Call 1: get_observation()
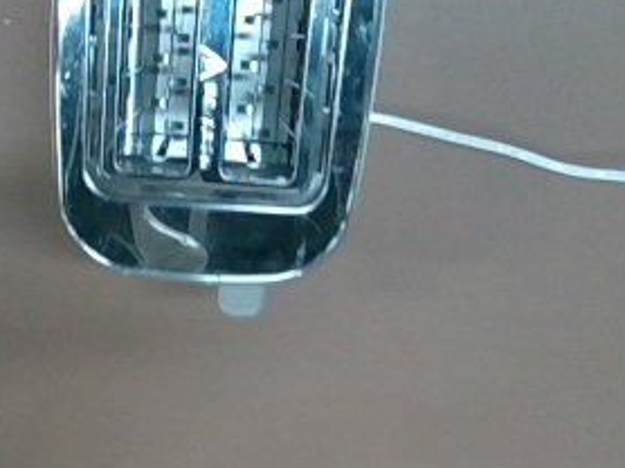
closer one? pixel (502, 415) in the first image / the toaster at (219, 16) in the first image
The toaster at (219, 16) in the first image
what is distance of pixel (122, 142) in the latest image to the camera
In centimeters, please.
42 centimetres
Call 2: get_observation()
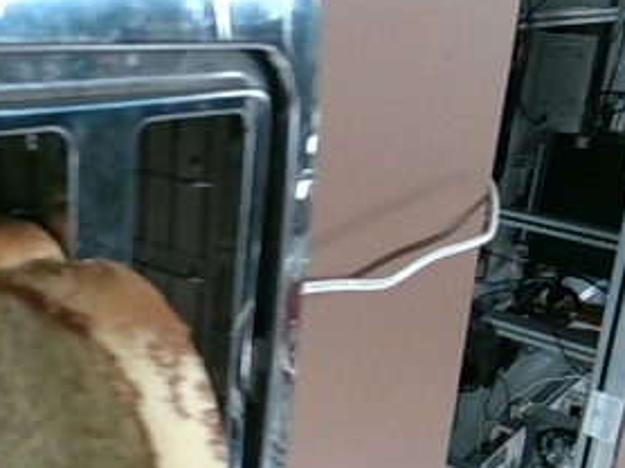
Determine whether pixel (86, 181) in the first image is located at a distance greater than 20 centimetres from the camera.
Yes
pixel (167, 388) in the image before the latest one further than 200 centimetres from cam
No
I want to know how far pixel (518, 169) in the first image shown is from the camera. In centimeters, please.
63 centimetres
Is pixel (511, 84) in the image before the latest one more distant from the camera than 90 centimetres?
No
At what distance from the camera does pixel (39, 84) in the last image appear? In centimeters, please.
14 centimetres
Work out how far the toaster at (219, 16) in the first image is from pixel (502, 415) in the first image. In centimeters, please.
40 centimetres
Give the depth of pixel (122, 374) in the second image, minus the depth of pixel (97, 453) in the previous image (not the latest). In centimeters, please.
-51 centimetres
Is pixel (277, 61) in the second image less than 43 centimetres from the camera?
Yes
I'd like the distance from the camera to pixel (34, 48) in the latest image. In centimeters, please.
14 centimetres
